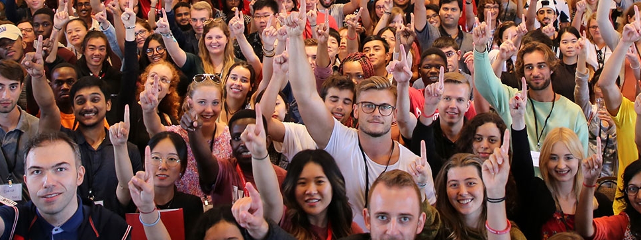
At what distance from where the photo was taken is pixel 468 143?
3.83 m

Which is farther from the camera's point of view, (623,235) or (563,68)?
(563,68)

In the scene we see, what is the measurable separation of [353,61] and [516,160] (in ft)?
5.94

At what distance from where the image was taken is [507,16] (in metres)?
8.43

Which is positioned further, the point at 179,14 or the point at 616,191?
the point at 179,14

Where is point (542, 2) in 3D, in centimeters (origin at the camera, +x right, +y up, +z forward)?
(202, 107, 836)

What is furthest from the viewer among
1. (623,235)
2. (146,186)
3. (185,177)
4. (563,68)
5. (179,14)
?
(179,14)

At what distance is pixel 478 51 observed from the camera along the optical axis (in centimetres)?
467

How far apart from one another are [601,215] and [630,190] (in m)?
0.22

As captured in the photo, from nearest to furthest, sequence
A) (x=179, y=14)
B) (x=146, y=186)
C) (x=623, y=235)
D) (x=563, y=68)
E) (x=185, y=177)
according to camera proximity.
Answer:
(x=146, y=186) → (x=623, y=235) → (x=185, y=177) → (x=563, y=68) → (x=179, y=14)

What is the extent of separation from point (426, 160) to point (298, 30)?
0.81m

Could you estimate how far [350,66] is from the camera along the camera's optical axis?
5.29m

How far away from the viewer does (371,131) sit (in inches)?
151

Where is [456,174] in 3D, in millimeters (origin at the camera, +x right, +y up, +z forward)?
(486, -193, 3264)

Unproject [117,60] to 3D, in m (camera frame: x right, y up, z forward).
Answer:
(-1.46, 0.43, 6.77)

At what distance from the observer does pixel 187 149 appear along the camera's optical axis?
3.94 metres

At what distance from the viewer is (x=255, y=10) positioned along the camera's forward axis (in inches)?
278

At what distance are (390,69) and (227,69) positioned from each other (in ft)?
5.66

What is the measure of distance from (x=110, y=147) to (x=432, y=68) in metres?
1.85

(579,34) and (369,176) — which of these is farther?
(579,34)

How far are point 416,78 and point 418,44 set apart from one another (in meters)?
0.87

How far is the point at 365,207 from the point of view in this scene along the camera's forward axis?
3.41m

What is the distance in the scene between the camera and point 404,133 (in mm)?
4334
